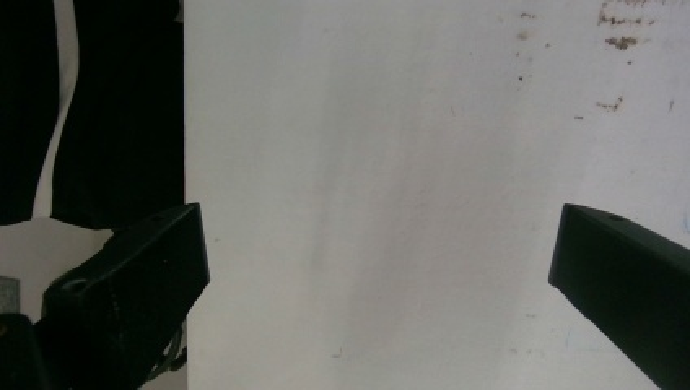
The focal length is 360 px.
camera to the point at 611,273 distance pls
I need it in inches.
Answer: I'd say 3.1 in.
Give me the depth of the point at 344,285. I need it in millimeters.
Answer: Around 222 mm.
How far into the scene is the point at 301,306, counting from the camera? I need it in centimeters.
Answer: Its depth is about 22.5 cm.
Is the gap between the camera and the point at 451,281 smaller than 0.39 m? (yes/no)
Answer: yes
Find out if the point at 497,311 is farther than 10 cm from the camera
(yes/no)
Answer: yes
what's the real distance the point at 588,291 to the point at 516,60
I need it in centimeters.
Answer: Close to 15.0 cm.
